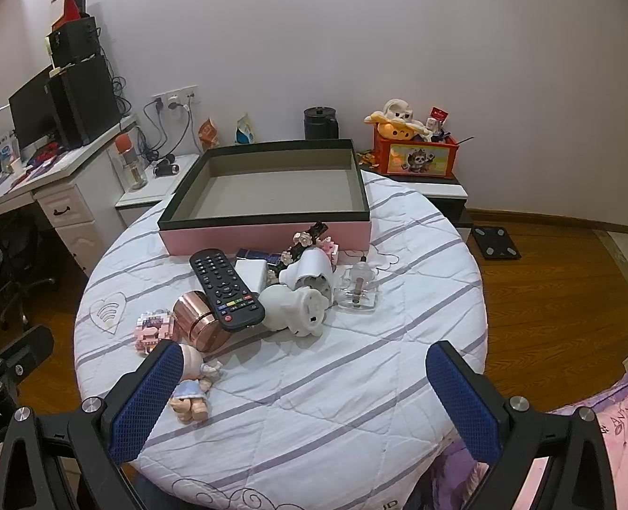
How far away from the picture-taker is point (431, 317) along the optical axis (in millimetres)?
292

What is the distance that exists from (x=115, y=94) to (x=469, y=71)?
1661mm

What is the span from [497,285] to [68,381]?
207.2 cm

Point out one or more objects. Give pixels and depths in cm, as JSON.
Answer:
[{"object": "table", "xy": [308, 409], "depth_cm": 23.0}]

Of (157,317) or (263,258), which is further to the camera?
(263,258)

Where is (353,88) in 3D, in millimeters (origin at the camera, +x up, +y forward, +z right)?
(708, 1083, 171)

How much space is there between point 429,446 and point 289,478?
0.404ft

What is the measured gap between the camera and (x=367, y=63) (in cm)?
100.2

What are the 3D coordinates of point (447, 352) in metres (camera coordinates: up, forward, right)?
(-0.036, 0.096, 0.050)

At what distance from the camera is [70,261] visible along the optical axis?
4.703 ft

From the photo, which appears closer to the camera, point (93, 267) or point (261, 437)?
point (261, 437)

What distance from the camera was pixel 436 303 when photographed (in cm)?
30.4

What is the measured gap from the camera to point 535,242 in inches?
54.59

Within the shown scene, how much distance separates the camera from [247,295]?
0.283m

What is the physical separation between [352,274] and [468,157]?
4.253ft

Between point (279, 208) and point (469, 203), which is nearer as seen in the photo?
point (279, 208)

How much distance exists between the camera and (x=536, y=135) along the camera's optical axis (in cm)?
111.7

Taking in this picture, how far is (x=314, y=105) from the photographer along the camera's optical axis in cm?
114.0
